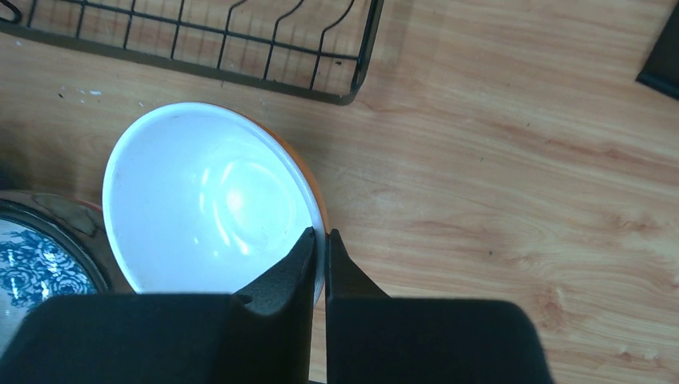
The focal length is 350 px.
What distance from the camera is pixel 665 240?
0.980 ft

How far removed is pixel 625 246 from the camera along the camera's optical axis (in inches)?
11.78

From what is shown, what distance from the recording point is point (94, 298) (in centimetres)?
3.5

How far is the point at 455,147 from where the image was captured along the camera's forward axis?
0.29m

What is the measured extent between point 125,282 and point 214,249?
0.07 meters

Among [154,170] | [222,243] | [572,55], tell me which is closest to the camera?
[154,170]

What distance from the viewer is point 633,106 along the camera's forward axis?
285mm

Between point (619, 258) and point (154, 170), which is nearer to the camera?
point (154, 170)

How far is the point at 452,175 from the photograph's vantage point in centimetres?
29.1

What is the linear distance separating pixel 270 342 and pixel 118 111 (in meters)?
0.30

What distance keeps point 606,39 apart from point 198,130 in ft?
1.06

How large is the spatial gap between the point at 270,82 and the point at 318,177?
0.09m

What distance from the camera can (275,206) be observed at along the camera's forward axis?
180 millimetres

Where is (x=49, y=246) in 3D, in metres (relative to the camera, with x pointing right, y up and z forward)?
(-0.197, -0.039, 0.234)

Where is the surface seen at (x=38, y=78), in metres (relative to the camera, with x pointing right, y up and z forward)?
(-0.244, 0.091, 0.280)

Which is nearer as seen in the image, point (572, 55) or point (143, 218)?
point (143, 218)

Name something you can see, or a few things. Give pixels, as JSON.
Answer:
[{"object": "black wire dish rack", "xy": [199, 70]}]

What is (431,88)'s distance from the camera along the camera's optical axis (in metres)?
0.28
